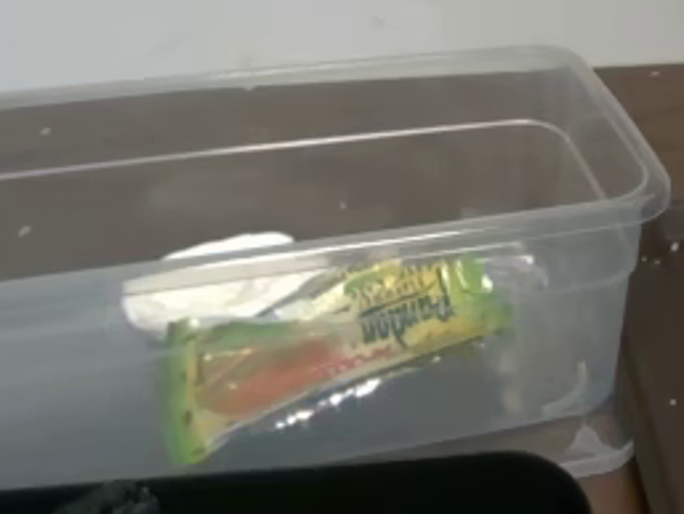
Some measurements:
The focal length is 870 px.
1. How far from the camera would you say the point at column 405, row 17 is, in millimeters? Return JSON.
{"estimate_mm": 582}
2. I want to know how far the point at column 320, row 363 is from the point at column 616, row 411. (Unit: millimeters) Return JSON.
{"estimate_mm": 116}
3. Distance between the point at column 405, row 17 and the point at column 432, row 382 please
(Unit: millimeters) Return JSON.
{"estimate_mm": 357}
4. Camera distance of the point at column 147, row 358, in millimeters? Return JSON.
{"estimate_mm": 271}
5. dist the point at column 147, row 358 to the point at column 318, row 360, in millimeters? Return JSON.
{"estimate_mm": 49}
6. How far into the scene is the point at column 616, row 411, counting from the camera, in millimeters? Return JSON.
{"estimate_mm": 316}
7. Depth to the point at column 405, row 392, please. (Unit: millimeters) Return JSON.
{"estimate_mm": 290}
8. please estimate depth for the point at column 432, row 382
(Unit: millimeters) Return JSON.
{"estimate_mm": 288}
